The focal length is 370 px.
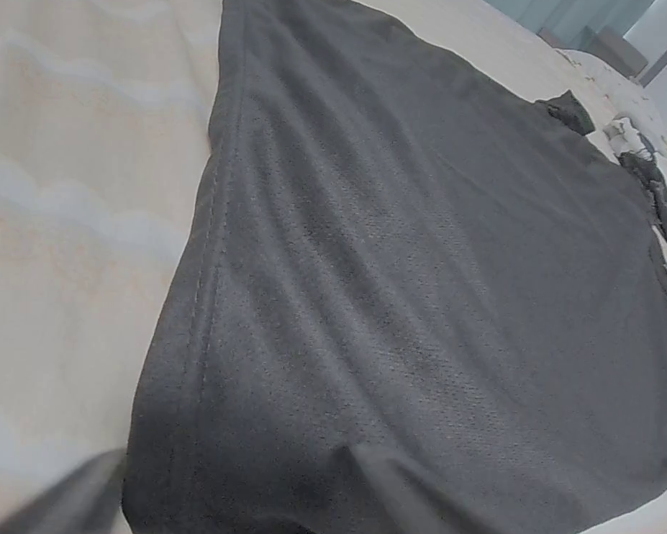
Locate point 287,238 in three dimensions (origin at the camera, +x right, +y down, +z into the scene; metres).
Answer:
(-0.017, -0.011, 0.140)

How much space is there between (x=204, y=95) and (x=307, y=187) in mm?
72

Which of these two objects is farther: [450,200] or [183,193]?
[450,200]

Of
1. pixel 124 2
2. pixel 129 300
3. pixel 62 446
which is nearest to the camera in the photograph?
pixel 62 446

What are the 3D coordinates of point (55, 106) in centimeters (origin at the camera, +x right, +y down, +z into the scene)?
(-11.1, -6.8, 11.7)

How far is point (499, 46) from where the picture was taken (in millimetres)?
631

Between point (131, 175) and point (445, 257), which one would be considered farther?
point (445, 257)

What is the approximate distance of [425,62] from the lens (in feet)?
1.016

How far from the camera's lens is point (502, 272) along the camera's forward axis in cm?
20.2

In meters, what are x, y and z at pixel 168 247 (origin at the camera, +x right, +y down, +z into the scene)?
(-0.055, -0.007, 0.116)

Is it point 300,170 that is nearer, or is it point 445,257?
point 300,170

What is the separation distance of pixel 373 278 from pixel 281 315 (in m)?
0.043

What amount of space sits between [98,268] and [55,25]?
0.153m

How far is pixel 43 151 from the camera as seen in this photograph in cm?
10.6

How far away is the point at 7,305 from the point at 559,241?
317 millimetres

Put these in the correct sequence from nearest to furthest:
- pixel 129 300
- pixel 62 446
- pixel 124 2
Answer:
pixel 62 446 → pixel 129 300 → pixel 124 2

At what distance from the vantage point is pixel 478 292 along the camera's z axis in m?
0.183

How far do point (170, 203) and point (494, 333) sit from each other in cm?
15.6

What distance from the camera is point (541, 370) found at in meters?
0.185

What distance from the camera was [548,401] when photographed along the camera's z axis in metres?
0.179

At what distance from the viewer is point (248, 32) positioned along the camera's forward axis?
202 mm

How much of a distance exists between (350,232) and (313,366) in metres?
0.059

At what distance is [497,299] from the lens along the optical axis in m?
0.189
